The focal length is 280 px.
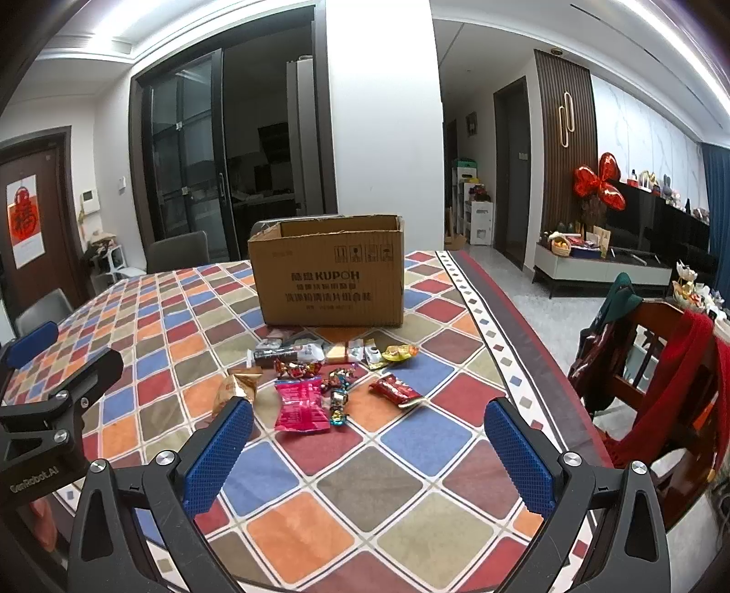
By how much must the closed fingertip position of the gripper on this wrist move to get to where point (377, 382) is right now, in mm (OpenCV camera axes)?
(8, 40, 181)

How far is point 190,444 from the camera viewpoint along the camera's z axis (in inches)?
2.76

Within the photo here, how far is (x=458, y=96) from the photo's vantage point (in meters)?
3.209

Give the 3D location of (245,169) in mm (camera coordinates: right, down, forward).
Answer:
(-1727, -2028, 3282)

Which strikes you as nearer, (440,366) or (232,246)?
(440,366)

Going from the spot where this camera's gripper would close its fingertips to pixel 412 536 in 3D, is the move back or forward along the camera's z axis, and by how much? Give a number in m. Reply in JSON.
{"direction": "forward", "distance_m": 0.035}

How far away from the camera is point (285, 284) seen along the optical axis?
1.359ft

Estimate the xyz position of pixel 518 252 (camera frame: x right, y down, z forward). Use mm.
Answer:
(1669, -697, 2792)

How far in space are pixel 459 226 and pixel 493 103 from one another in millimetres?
1884

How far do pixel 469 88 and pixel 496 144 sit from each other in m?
1.089

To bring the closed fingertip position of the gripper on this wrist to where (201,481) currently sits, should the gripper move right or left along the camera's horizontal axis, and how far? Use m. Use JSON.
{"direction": "left", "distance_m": 0.051}

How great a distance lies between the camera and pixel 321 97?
117.3cm

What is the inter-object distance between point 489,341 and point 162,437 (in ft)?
1.502

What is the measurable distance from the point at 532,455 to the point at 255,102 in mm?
4262

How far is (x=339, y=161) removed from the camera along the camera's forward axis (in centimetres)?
135.8

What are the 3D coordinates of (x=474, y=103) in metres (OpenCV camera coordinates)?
(1.536, -3.087, 3.050)

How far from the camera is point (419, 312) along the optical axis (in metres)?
0.476

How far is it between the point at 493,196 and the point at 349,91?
8.746ft

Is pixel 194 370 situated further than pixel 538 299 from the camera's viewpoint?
No

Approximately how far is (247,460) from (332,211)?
145.6cm

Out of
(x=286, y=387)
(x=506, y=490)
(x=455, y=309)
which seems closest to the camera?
(x=506, y=490)

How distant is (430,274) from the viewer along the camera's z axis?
634mm

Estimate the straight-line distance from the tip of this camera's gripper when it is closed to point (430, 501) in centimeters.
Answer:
14.2

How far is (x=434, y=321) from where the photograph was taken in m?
0.446

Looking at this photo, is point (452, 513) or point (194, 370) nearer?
point (452, 513)

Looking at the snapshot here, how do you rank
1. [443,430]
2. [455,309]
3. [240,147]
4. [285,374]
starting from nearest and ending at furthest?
[443,430] < [285,374] < [455,309] < [240,147]

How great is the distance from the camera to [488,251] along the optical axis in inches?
130.09
